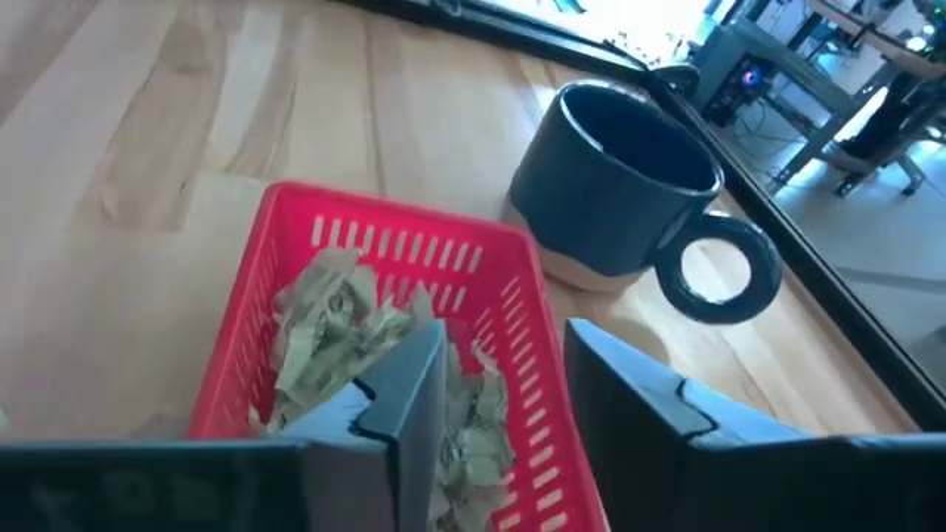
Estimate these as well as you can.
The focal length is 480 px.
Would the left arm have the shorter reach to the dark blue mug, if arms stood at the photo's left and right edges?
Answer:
No
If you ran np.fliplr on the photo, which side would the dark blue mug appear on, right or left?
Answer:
Left
